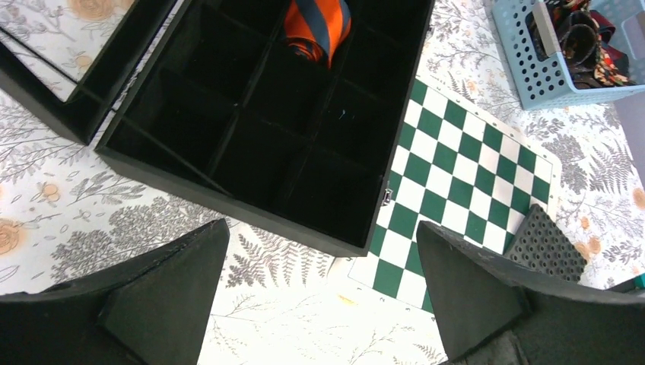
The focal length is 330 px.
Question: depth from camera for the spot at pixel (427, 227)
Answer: 135 mm

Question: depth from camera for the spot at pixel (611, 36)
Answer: 625 mm

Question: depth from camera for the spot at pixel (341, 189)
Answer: 377 mm

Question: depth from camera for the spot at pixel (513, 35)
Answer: 528 mm

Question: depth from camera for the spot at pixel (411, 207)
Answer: 421 mm

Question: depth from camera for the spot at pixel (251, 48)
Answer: 341 mm

